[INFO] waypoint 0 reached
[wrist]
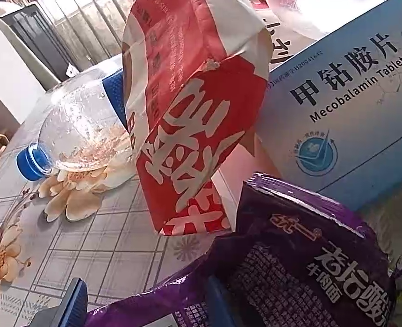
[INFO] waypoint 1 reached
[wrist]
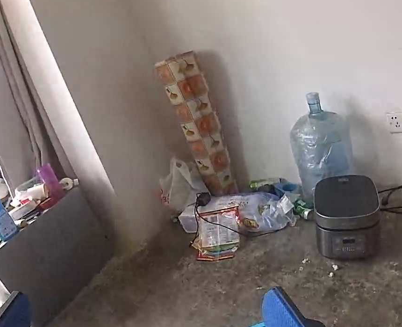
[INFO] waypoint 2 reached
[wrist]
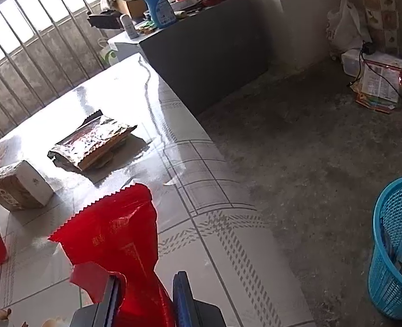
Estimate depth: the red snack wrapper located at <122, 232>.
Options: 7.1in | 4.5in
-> 4.5in
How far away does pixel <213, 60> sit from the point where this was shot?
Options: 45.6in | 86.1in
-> 45.6in
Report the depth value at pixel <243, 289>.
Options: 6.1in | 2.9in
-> 6.1in
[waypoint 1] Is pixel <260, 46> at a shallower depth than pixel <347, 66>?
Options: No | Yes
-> No
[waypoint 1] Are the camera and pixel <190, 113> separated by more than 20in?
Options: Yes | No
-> Yes
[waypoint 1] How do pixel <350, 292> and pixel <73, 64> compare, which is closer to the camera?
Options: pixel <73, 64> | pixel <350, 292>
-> pixel <350, 292>
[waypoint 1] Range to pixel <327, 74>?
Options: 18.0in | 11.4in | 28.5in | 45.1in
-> 45.1in
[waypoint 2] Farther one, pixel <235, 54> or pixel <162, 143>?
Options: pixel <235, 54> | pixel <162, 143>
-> pixel <235, 54>
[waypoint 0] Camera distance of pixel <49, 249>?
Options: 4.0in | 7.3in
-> 7.3in
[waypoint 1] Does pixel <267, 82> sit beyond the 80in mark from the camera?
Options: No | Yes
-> No
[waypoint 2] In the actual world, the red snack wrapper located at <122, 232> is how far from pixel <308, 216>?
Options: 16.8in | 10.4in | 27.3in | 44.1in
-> 27.3in
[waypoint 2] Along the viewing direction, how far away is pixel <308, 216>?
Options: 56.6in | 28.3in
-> 28.3in
